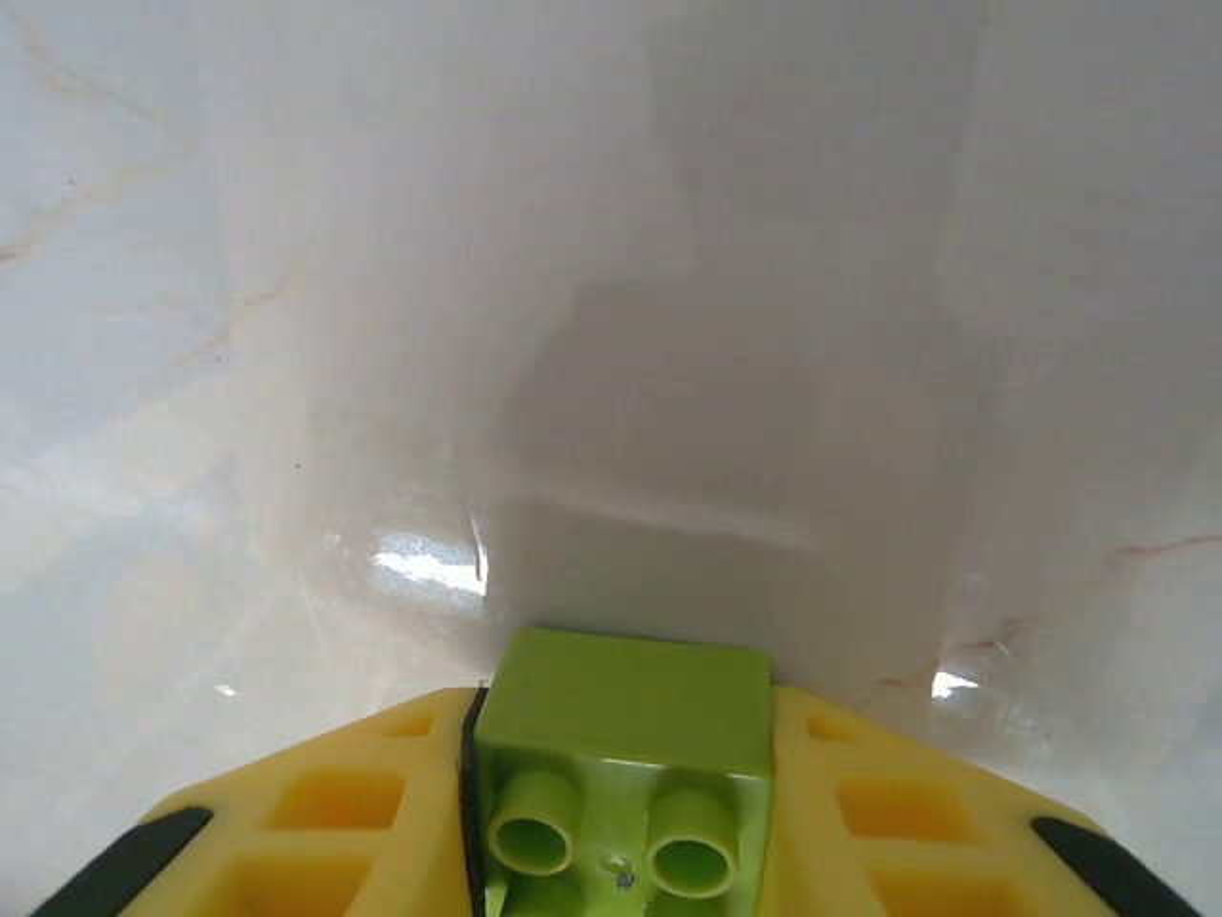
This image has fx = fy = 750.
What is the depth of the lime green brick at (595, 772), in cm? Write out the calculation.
Physical size ≈ 2.8 cm
Edges: (478, 772), (772, 772)
Size in pixels = 772 - 478 = 294 px
Depth = focal length · physical size / size in pixels = 750 · 2.8 / 294 = 7.1 cm
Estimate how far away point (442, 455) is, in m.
0.087
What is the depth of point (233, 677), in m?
0.110
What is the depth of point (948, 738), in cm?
8.9
